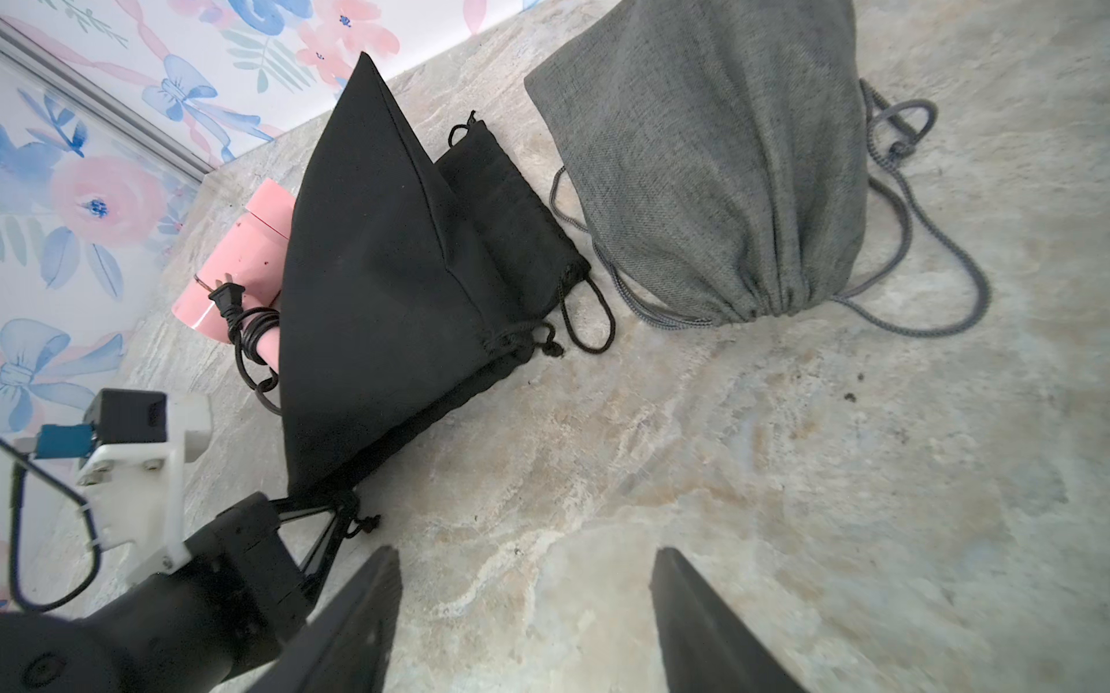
The bulging grey drawstring pouch at pixel x=711, y=111 is how far from the camera, in centimeters? Round it.
Answer:
22
Measured side to side, is the black drawstring pouch at pixel x=429, y=272 larger than 30 cm? True or false?
Answer:
false
Longest side of the black drawstring pouch at pixel x=429, y=272 — how long, in centimeters? Round it.
Answer:
33
Of the pink hair dryer and the black drawstring pouch at pixel x=429, y=272, which is a longer way from the camera?
Answer:
pink hair dryer
